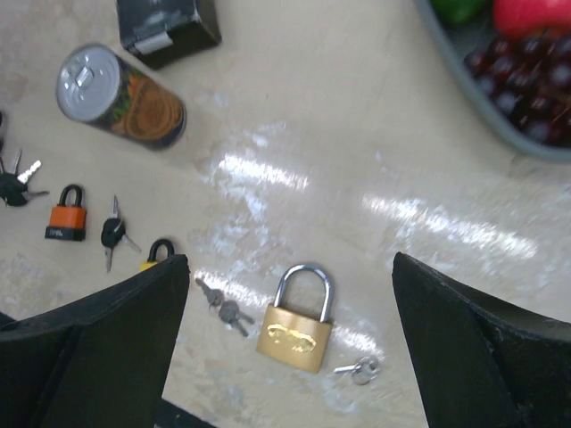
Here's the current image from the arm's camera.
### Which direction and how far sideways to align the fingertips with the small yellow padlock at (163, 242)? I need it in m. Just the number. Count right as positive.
-0.144

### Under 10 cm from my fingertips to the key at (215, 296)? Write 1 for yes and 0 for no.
0

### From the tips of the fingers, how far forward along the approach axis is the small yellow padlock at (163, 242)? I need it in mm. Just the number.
150

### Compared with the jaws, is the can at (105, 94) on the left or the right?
left

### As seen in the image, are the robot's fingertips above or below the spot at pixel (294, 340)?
above

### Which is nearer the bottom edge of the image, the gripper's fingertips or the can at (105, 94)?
the gripper's fingertips

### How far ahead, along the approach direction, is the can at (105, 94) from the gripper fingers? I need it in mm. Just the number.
205

